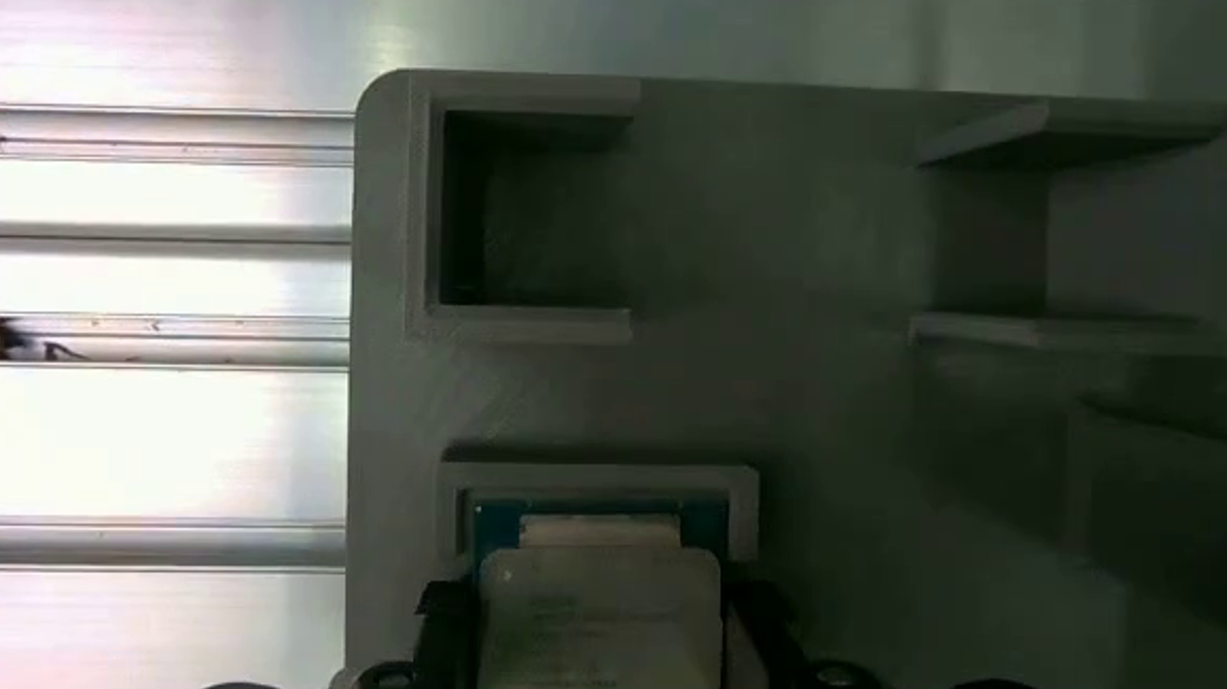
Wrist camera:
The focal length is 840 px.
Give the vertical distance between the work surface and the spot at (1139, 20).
0 millimetres
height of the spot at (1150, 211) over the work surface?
32 millimetres
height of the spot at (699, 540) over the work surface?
18 millimetres
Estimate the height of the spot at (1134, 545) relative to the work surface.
21 millimetres
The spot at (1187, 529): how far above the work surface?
32 millimetres
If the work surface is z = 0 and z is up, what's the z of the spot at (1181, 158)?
38 millimetres
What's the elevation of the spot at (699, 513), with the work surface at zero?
17 millimetres
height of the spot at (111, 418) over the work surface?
0 millimetres
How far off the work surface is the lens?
164 millimetres
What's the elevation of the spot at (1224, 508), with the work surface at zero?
39 millimetres
